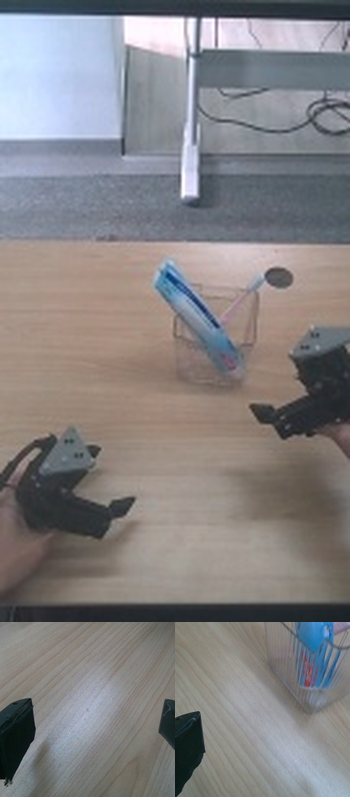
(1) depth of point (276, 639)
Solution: Around 0.188m
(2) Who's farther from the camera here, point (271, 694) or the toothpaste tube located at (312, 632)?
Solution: Point (271, 694)
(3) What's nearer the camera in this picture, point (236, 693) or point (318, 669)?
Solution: Point (318, 669)
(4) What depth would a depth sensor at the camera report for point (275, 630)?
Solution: Around 0.178m
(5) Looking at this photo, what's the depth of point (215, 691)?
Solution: Around 0.230m
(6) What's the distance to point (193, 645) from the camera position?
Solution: Around 0.272m
